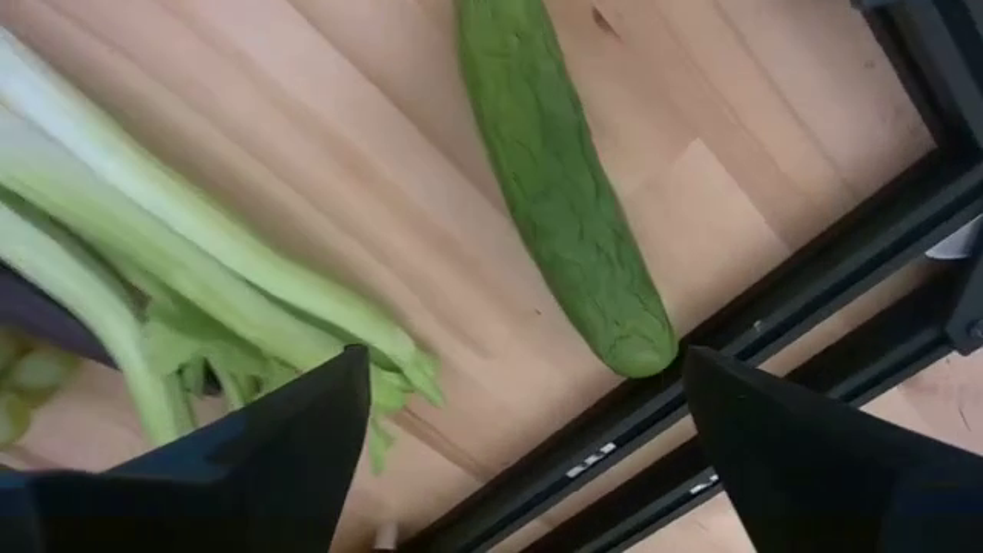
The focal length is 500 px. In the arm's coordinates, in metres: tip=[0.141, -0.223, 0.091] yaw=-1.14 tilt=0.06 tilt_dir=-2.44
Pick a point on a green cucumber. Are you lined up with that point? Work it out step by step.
Green cucumber: at (561, 183)
Spot straight below the gripper: (512, 225)
Error right in the picture ≈ 0.014 m
Error up in the picture ≈ 0.025 m
Picture right, in the arm's axes = (cos(yaw), sin(yaw)) = (cos(-1.14), sin(-1.14)) = (0.418, -0.909)
Picture up, in the arm's axes = (-sin(yaw), cos(yaw)) = (0.909, 0.418)
Move = error right × picture right + error up × picture up = 0.014 × (0.418, -0.909) + 0.025 × (0.909, 0.418) = (0.029, -0.002) m
Target = tip + move = (0.141, -0.223) + (0.029, -0.002) = (0.170, -0.225) m
Distance to move = √(0.029² + (-0.002)²) = 0.029 m
Lined up (within 0.02 m)? 0.029 ≥ 0.02, so no
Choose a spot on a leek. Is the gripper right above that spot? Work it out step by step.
Leek: at (183, 263)
Spot straight below the gripper: (512, 225)
Error right in the picture ≈ -0.114 m
Error up in the picture ≈ -0.002 m
Picture right, in the arm's axes = (cos(yaw), sin(yaw)) = (cos(-1.14), sin(-1.14)) = (0.418, -0.909)
Picture up, in the arm's axes = (-sin(yaw), cos(yaw)) = (0.909, 0.418)
Move = error right × picture right + error up × picture up = -0.114 × (0.418, -0.909) + (-0.002) × (0.909, 0.418) = (-0.049, 0.103) m
Target = tip + move = (0.141, -0.223) + (-0.049, 0.103) = (0.092, -0.120) m
Distance to move = √((-0.049)² + 0.103²) = 0.114 m
Lined up (within 0.02 m)? 0.114 ≥ 0.02, so no
